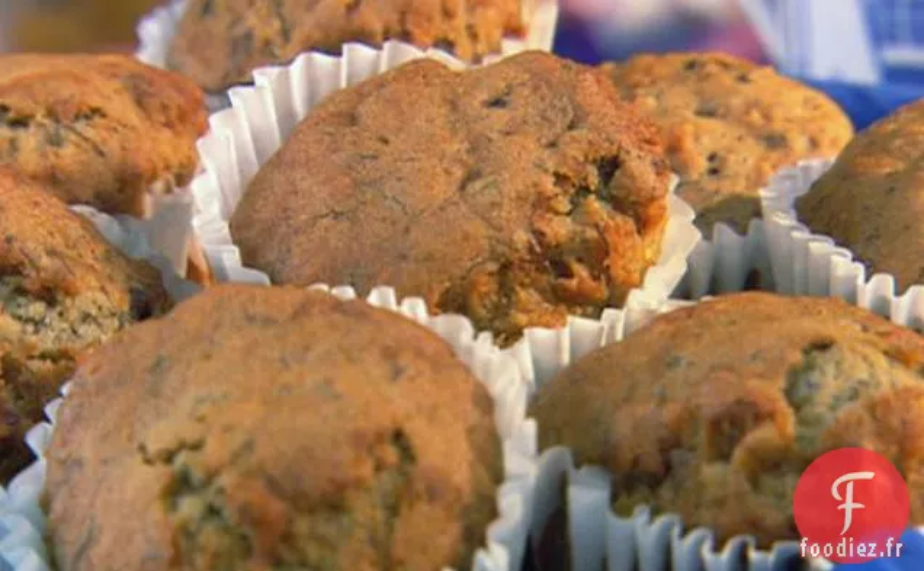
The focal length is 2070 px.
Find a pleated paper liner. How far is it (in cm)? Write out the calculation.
Position in the image: (728, 263)
Opposite edges: (674, 292), (766, 244)
Span in the image = √((766 − 674)² + (292 − 244)²) = 104 px
True span ≈ 1.7 cm
Distance from the camera = focal length × true span ÷ span in the image = 2070 × 1.7 ÷ 104 = 33.8 cm
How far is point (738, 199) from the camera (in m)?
0.351
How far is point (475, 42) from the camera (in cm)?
36.3
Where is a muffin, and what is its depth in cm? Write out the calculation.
Position in the image: (465, 192)
Opposite edges: (243, 196), (666, 188)
Span in the image = √((666 − 243)² + (196 − 188)²) = 423 px
True span ≈ 6.1 cm
Distance from the camera = focal length × true span ÷ span in the image = 2070 × 6.1 ÷ 423 = 29.9 cm
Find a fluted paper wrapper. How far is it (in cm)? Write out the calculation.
Position in the image: (278, 121)
Opposite edges: (212, 130), (696, 230)
Span in the image = √((696 − 212)² + (230 − 130)²) = 494 px
True span ≈ 8.1 cm
Distance from the camera = focal length × true span ÷ span in the image = 2070 × 8.1 ÷ 494 = 33.9 cm
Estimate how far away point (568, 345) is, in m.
0.289
